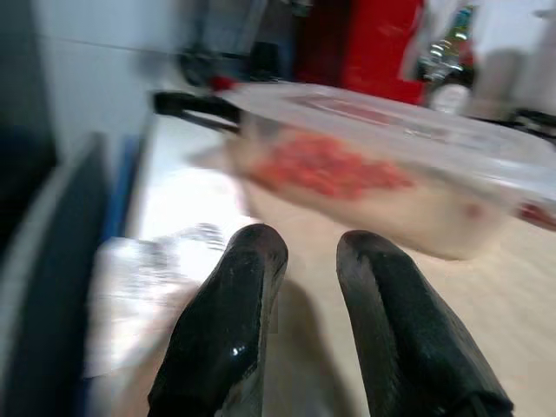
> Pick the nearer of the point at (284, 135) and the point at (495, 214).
the point at (495, 214)
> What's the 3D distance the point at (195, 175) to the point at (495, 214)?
17.7 cm
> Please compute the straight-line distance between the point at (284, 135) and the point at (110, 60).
43.3 cm
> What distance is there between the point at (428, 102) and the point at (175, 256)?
53.5 cm
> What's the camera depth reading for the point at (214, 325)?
6.0 cm
